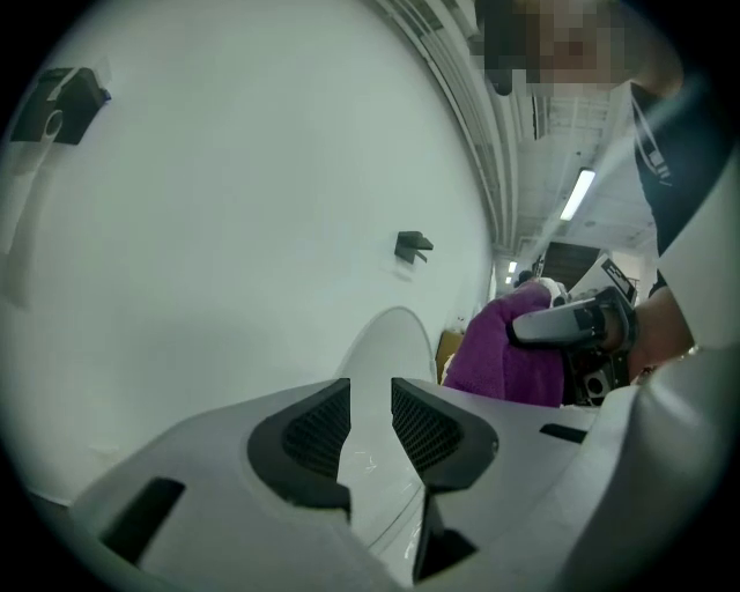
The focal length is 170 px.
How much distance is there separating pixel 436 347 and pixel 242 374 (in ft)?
4.33

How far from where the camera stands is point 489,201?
6.879 ft

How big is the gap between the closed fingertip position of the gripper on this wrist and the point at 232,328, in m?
0.36

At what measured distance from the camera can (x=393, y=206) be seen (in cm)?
65.2

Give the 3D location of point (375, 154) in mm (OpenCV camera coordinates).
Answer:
(16, -510, 534)

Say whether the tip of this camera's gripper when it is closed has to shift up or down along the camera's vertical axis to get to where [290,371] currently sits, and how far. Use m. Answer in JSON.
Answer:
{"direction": "down", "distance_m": 0.148}

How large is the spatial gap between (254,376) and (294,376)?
0.345 ft

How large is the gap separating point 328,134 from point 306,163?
135mm

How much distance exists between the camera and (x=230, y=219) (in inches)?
10.93

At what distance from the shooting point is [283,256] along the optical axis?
0.38 meters

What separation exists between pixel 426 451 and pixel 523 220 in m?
4.14

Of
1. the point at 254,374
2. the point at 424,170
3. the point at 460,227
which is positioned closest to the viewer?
the point at 254,374

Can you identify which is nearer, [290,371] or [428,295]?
[290,371]

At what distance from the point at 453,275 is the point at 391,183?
1018 millimetres

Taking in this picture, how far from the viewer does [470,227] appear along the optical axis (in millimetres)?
1670

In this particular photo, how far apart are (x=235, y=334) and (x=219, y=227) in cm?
22.2

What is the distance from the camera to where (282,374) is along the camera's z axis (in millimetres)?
395

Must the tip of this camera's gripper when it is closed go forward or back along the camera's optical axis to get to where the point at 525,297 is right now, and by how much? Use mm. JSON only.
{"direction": "forward", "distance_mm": 20}

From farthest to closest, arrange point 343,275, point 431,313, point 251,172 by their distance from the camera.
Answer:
point 431,313 → point 343,275 → point 251,172

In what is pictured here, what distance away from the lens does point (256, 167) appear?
0.941 feet

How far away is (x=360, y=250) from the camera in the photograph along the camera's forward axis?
0.56 metres

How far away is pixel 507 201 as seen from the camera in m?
1.99

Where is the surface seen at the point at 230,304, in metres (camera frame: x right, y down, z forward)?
(-0.287, 0.020, 0.303)

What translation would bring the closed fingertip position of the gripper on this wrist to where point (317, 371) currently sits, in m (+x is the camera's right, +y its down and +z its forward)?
(-0.165, 0.173, 0.367)

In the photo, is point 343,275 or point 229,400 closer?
point 229,400

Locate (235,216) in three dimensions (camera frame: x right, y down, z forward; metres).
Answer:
(-0.273, -0.157, 0.283)

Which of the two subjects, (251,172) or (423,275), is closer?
(251,172)
